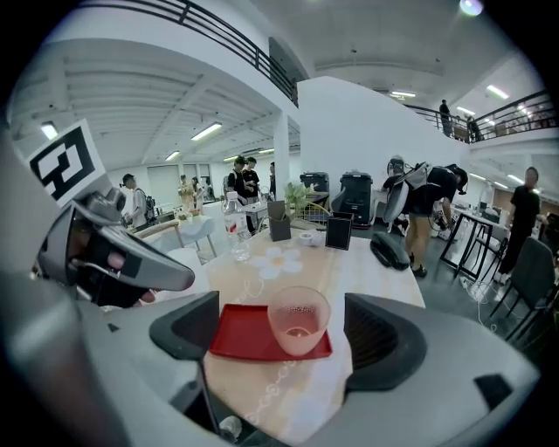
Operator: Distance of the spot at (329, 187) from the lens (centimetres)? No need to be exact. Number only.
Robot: 281
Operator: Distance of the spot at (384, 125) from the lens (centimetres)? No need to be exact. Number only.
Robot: 198
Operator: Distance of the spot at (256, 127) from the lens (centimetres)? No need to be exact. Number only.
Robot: 303
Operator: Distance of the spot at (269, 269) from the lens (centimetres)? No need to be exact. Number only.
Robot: 38
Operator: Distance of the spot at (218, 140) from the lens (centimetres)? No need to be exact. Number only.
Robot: 338
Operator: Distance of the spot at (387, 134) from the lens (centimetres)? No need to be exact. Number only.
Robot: 203
